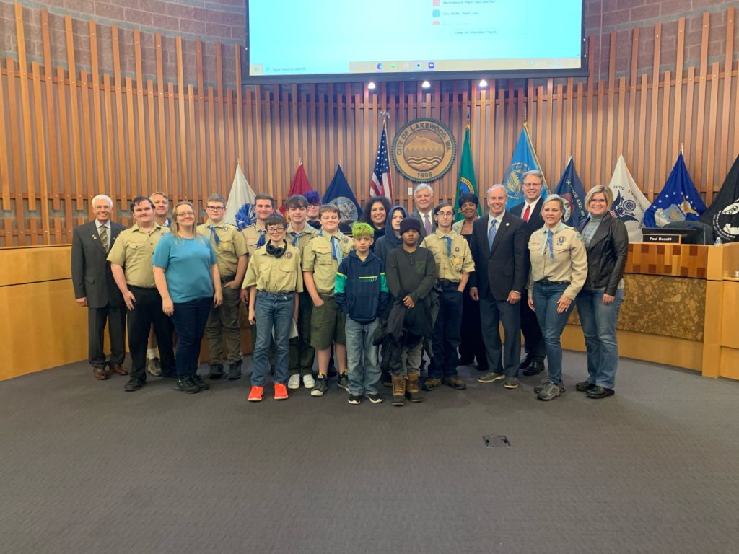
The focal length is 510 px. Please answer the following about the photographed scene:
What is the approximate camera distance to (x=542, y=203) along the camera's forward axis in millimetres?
4020

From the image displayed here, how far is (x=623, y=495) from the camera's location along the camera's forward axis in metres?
2.32

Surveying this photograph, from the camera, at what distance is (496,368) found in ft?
13.3

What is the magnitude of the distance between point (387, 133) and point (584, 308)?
14.2 feet

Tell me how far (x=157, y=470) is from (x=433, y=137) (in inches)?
223

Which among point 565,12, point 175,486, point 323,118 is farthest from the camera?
point 323,118

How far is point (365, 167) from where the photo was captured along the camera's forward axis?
722 cm

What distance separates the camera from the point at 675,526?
2088mm

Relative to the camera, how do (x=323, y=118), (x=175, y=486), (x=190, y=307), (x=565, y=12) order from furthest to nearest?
(x=323, y=118)
(x=565, y=12)
(x=190, y=307)
(x=175, y=486)

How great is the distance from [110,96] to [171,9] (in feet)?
4.69

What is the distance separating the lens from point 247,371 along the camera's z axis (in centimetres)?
439

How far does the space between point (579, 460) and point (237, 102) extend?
612 cm

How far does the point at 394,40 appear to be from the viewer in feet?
20.6

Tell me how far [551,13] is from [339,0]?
101 inches

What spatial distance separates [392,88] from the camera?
23.4 feet

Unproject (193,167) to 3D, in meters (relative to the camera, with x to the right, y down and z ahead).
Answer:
(-2.33, -1.45, 6.79)

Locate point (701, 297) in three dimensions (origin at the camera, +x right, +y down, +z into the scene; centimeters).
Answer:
(267, 17, 412)

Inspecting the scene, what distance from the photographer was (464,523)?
2115 millimetres

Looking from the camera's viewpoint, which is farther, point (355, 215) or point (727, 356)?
point (355, 215)

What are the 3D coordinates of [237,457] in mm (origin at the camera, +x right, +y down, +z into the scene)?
(-708, 967, 2738)

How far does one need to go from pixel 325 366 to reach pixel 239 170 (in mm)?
3983

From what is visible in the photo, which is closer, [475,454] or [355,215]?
[475,454]
